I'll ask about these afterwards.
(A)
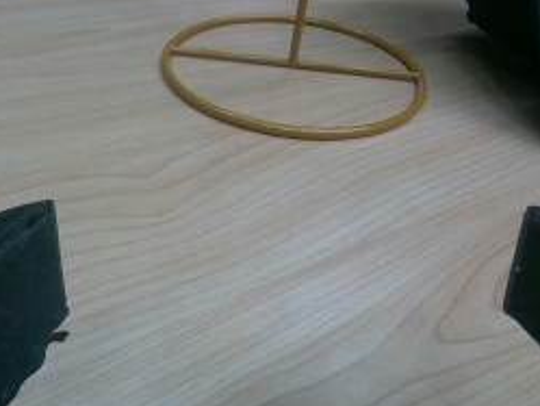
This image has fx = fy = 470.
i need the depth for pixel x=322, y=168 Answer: 8.6 inches.
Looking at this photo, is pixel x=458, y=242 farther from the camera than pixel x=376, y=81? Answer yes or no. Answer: No.
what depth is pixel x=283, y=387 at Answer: 5.3 inches.
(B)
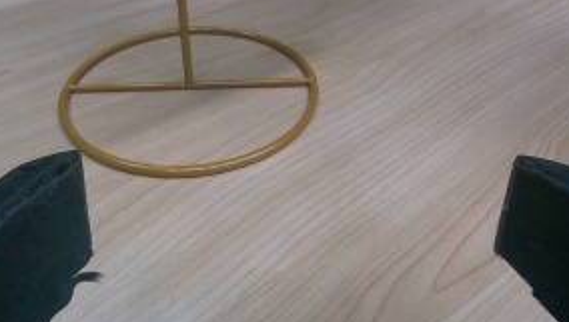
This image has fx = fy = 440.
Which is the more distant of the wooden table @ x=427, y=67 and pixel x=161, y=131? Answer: The wooden table @ x=427, y=67.
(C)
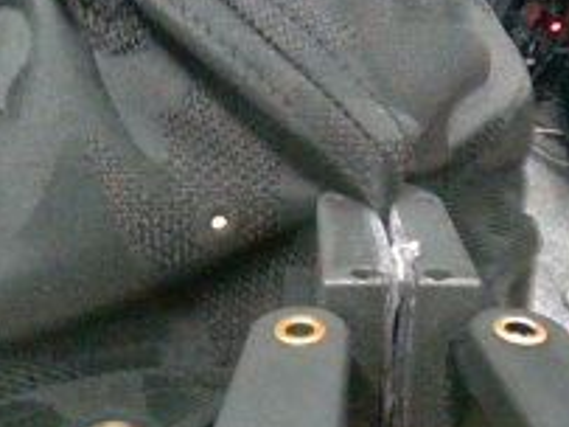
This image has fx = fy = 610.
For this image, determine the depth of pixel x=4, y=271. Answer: 4.1 inches.
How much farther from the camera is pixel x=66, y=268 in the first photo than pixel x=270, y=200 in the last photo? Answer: 1.9 inches.
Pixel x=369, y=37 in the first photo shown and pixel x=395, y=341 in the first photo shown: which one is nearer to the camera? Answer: Pixel x=395, y=341 in the first photo shown.
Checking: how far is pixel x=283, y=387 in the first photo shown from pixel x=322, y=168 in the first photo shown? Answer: 4.3 inches.
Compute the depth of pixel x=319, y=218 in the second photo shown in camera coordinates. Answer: 8.0 inches.
